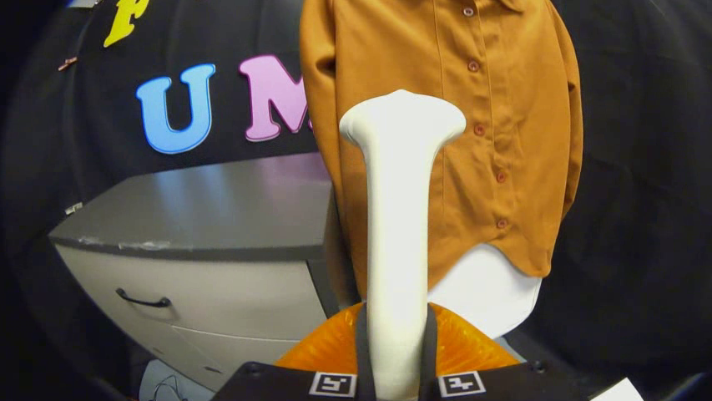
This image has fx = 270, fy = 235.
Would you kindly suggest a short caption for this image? Gripper facing a brown shirt
The spot at pixel <196, 281> — depth? Tell me briefly. 9.4 inches or so.
How far is the grey cabinet at pixel <209, 212> from where the picture was taken? Tell me briefly. Looks like 11.5 inches.
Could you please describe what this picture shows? A gripper holds a white object with a wide, T-shaped head in front of a brown button-up shirt, with a grey cabinet and colourful letters against a black cloth backdrop.
How much distance lies between the spot at pixel <557, 43> and the brown button-up shirt at pixel <513, 108>, point to point? Tell me briefly. About 6.9 inches apart.
Depth estimate for the spot at pixel <474, 121>, please. Answer in a sentence. The depth is 13.1 inches.
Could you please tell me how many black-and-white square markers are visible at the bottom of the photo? There are two square markers.
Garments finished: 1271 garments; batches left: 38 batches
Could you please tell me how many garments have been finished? 1271 garments have been finished.
